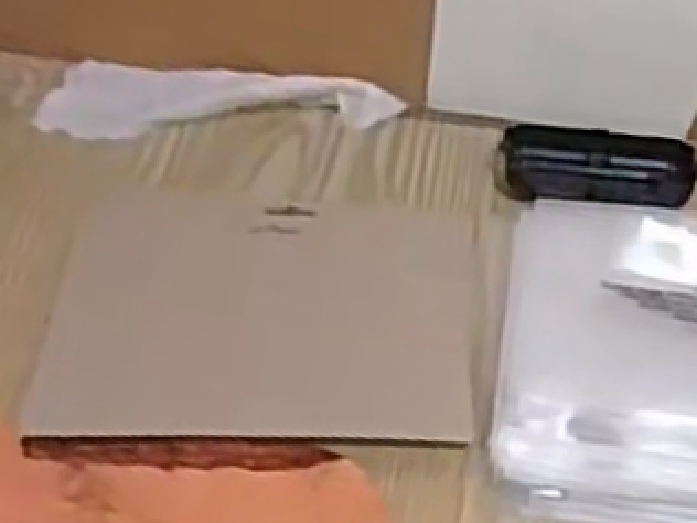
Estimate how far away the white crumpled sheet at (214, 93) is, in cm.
80.1
